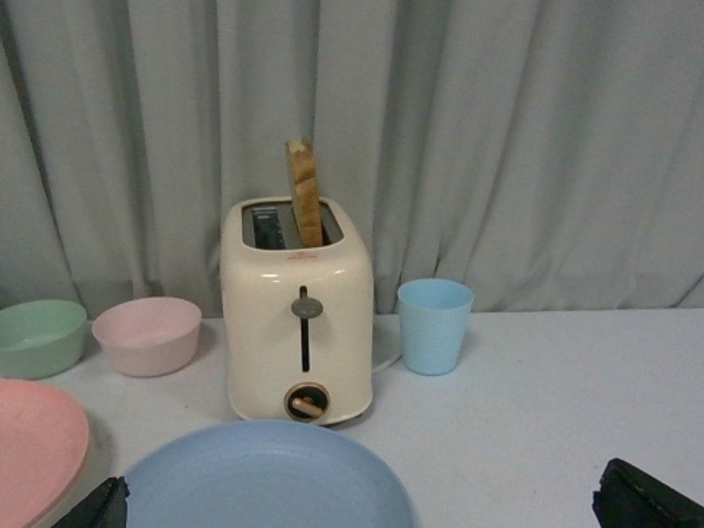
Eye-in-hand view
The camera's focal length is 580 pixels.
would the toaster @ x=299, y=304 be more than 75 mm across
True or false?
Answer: true
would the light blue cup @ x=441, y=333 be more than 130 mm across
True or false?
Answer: false
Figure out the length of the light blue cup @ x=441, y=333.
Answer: Around 107 mm, longest side.
